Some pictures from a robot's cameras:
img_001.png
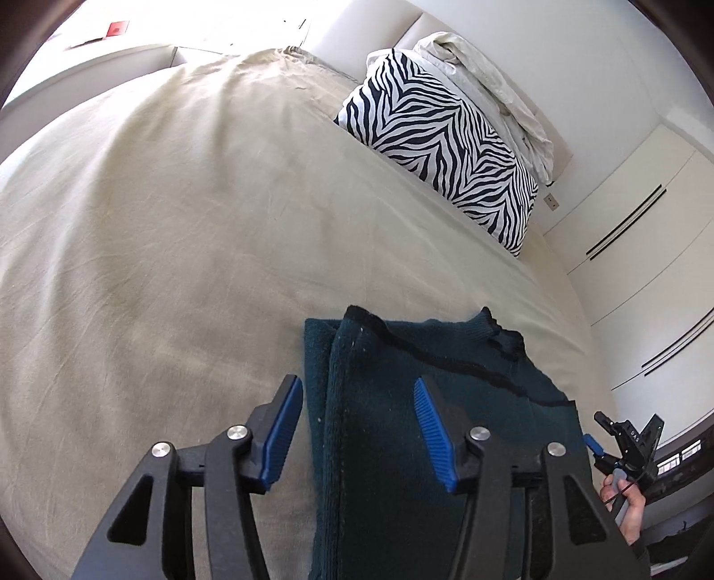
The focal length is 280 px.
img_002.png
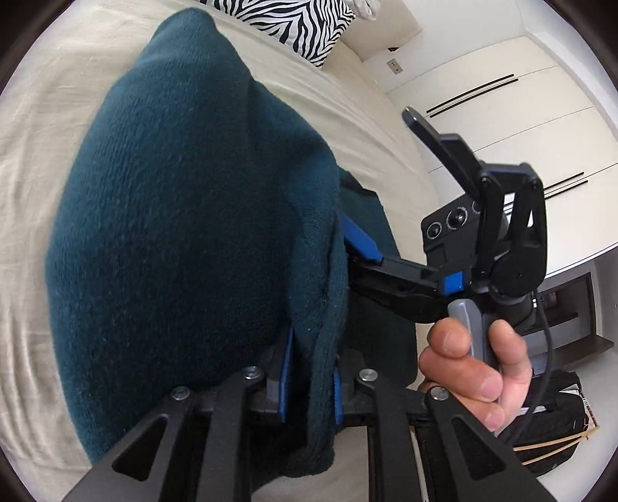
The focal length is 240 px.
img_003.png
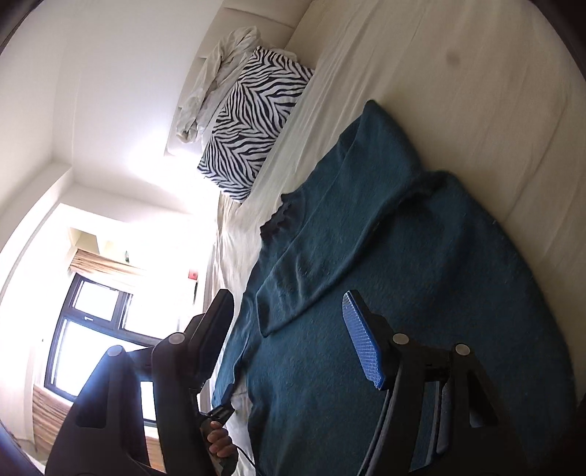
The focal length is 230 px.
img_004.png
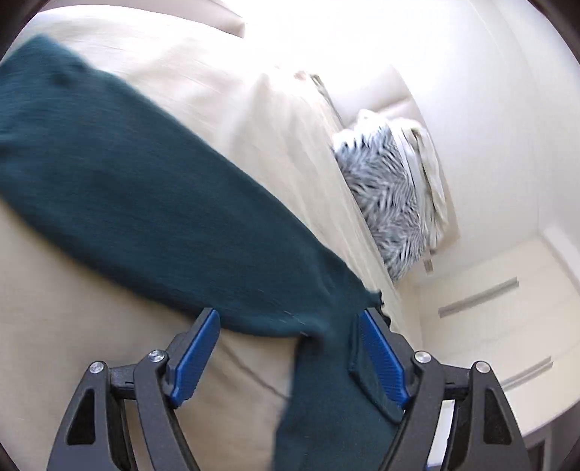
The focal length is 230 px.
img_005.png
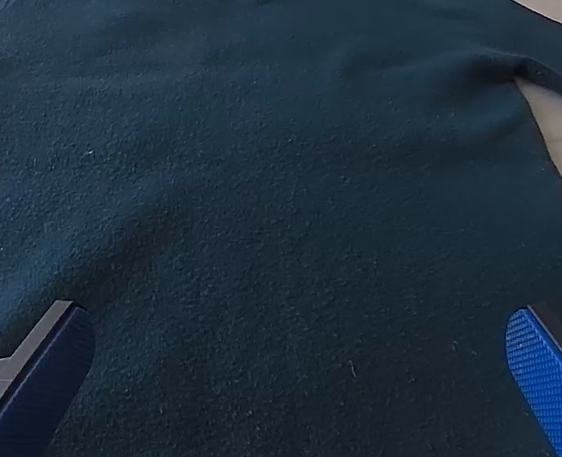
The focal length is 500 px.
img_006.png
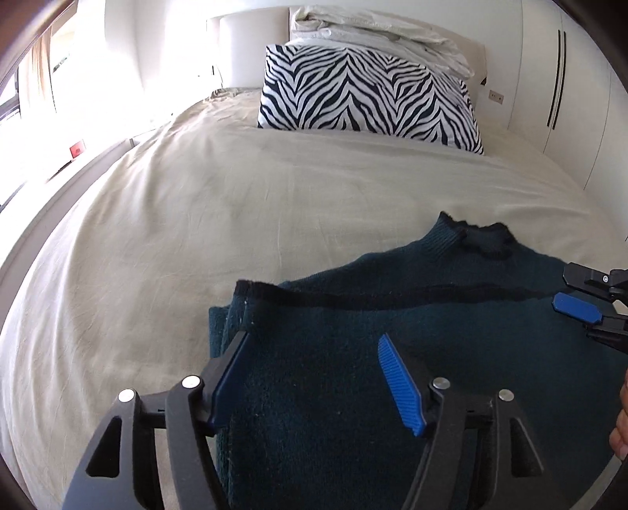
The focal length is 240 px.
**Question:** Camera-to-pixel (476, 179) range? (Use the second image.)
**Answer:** around 3.4 inches

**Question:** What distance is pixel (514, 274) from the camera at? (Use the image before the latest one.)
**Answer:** around 10.2 inches

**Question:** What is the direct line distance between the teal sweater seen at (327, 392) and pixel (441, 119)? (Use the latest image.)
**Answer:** around 24.4 inches

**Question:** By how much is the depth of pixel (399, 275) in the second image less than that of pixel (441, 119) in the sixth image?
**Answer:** 11.5 inches

